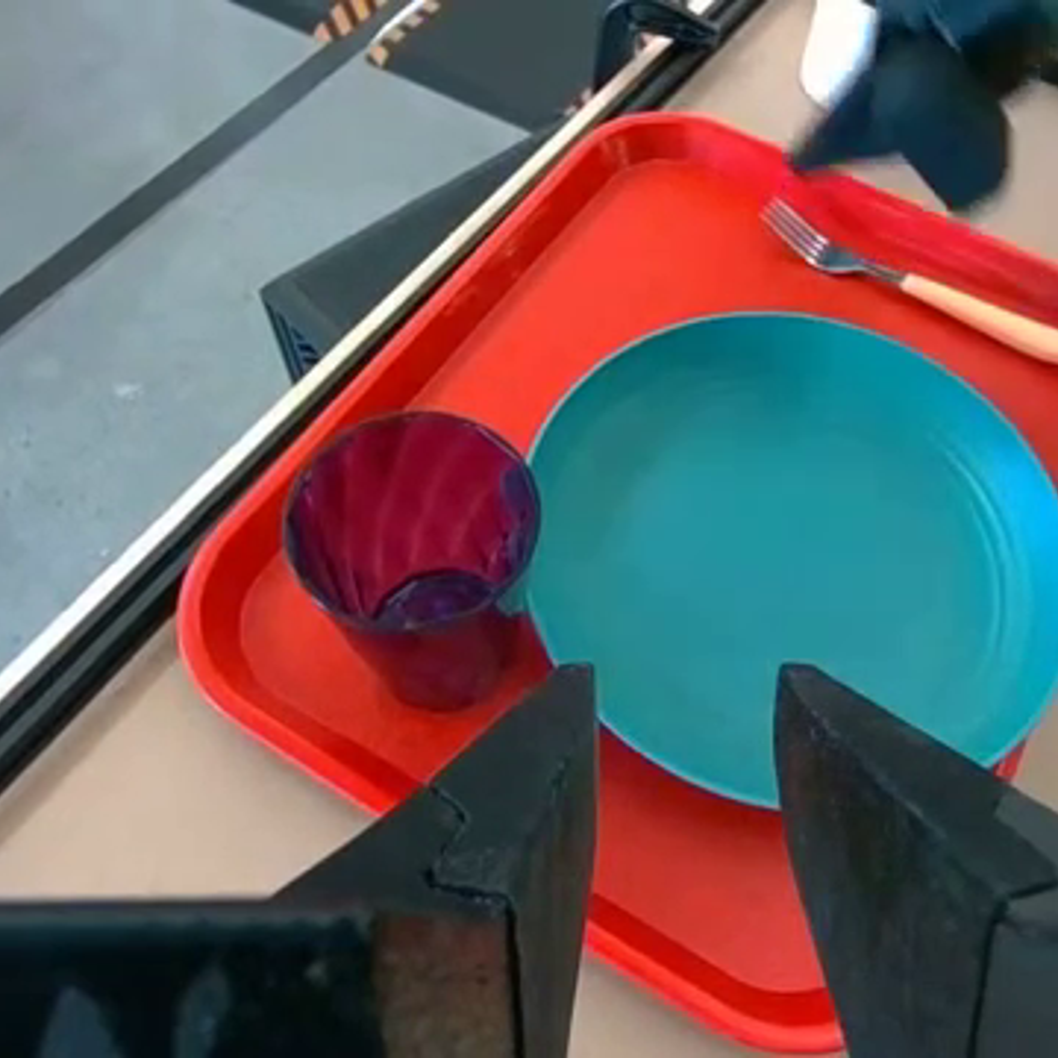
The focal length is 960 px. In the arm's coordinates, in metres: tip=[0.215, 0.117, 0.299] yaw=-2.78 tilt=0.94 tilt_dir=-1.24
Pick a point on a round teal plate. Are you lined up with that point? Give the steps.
Round teal plate: at (806, 512)
Where the gripper would land, going straight down: (595, 1033)
Gap right in the picture ≈ 0.101 m
Gap up in the picture ≈ 0.225 m
Picture right, in the arm's axes = (cos(yaw), sin(yaw)) = (cos(-2.78), sin(-2.78)) = (-0.935, -0.354)
Picture up, in the arm's axes = (-sin(yaw), cos(yaw)) = (0.354, -0.935)
Move = gap right · picture right + gap up · picture up = 0.101 · (-0.935, -0.354) + 0.225 · (0.354, -0.935) = (-0.015, -0.246) m
Target = tip + move = (0.215, 0.117) + (-0.015, -0.246) = (0.200, -0.129) m
Length of the move = √((-0.015)² + (-0.246)²) = 0.246 m
Lined up (within 0.02 m)? 0.246 ≥ 0.02, so no
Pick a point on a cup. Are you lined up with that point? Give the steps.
Cup: at (412, 501)
Where the gripper would land, going straight down: (595, 1033)
Gap right in the picture ≈ -0.080 m
Gap up in the picture ≈ 0.192 m
Picture right, in the arm's axes = (cos(yaw), sin(yaw)) = (cos(-2.78), sin(-2.78)) = (-0.935, -0.354)
Picture up, in the arm's axes = (-sin(yaw), cos(yaw)) = (0.354, -0.935)
Move = gap right · picture right + gap up · picture up = -0.080 · (-0.935, -0.354) + 0.192 · (0.354, -0.935) = (0.143, -0.151) m
Target = tip + move = (0.215, 0.117) + (0.143, -0.151) = (0.358, -0.034) m
Length of the move = √(0.143² + (-0.151)²) = 0.208 m
Lined up (within 0.02 m)? 0.208 ≥ 0.02, so no
